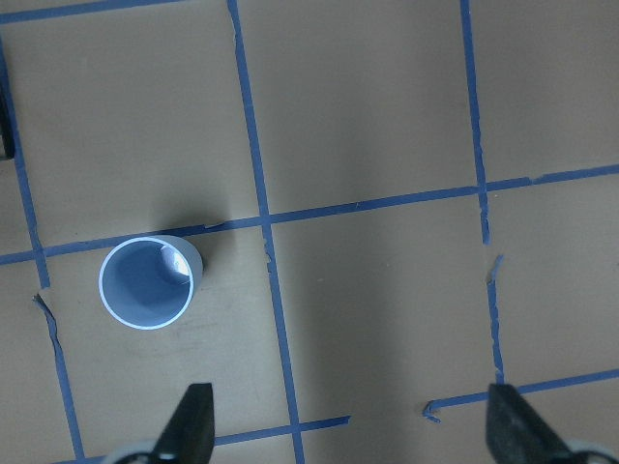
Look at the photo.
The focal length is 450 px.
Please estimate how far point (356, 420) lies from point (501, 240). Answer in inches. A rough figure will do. 10 in
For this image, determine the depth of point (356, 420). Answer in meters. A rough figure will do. 0.51 m
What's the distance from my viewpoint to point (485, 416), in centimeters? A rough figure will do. 52 cm
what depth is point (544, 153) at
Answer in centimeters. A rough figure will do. 50 cm
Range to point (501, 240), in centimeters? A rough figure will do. 50 cm
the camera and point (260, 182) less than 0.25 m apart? no
